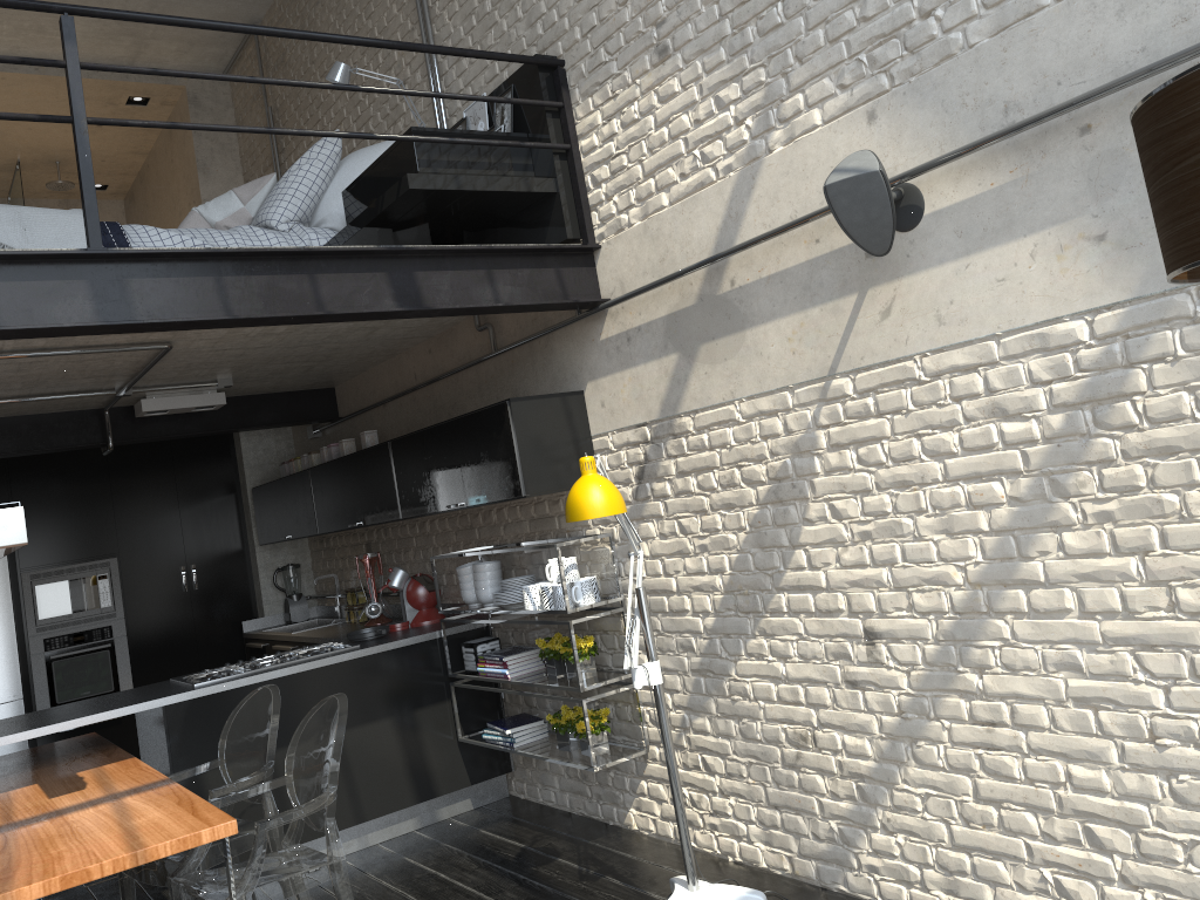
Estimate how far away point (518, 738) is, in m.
4.957
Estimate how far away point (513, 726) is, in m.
4.962
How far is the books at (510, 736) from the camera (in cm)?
496.7
